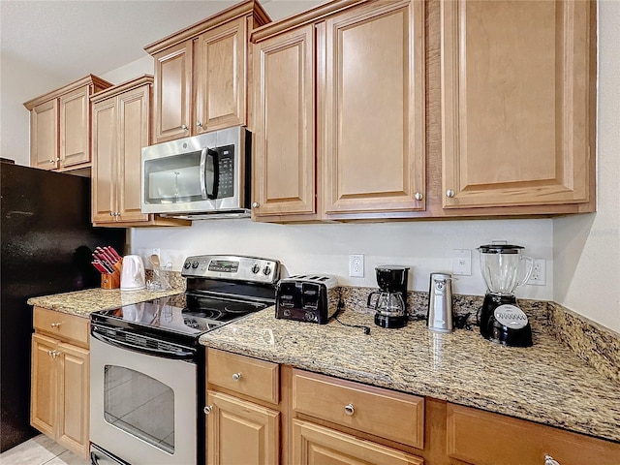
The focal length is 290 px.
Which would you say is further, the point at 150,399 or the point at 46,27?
the point at 46,27

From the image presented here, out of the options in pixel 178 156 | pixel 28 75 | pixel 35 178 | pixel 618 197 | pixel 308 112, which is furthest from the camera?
pixel 28 75

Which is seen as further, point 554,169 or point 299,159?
point 299,159

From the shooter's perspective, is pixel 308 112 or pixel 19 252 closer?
pixel 308 112

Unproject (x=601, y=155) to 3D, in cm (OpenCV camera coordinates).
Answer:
(87, -23, 88)

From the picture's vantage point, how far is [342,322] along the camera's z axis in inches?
53.9

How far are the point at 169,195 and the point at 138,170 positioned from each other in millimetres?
477

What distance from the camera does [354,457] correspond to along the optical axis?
898mm

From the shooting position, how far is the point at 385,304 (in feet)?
4.28

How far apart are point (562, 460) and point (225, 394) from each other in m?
1.02

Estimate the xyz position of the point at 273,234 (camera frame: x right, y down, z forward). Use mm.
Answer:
(-224, 15, 1809)

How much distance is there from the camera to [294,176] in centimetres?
136

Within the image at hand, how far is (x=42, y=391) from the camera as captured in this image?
71.7 inches

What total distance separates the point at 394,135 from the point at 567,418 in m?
0.97

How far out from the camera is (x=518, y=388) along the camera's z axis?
768 mm

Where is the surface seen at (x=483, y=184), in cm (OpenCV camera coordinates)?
(60, -17, 101)

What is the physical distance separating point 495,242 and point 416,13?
3.24 feet

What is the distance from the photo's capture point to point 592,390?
756 millimetres

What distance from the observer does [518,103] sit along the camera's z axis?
97 cm

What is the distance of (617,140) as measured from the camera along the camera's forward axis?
80 centimetres

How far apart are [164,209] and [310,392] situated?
1276 millimetres

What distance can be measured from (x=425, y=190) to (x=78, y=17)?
2.50m

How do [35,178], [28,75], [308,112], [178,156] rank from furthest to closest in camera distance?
[28,75] → [35,178] → [178,156] → [308,112]
